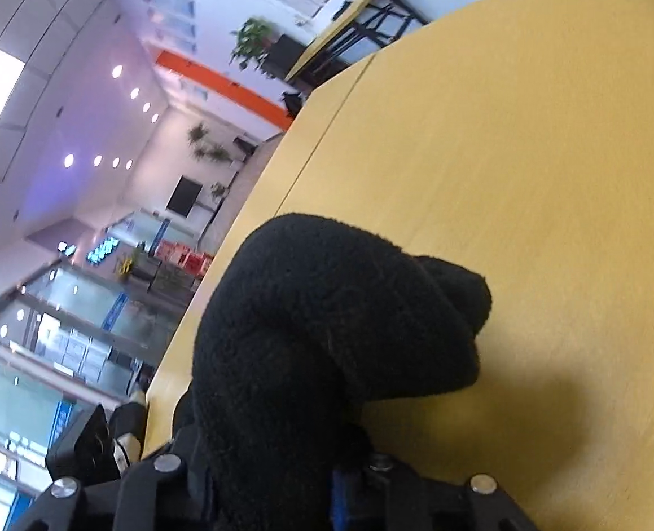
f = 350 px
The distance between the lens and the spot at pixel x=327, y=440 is 3 inches.
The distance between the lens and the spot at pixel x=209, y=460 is 3 inches.
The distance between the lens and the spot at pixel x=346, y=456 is 3 inches.
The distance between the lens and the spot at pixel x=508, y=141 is 8 inches.
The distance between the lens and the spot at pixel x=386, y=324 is 3 inches.
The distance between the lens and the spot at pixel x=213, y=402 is 3 inches.
